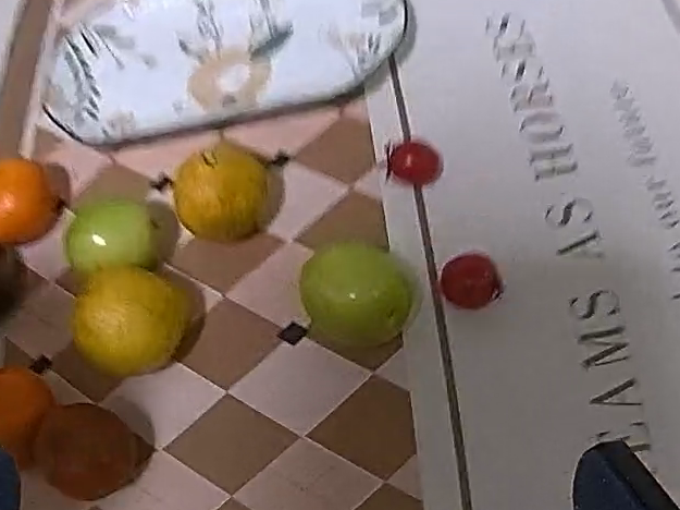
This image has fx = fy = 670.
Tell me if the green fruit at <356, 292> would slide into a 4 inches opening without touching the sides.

yes

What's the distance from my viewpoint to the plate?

The plate sits about 19.3 inches away.

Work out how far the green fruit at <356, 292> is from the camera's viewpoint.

Roughly 13.4 inches.

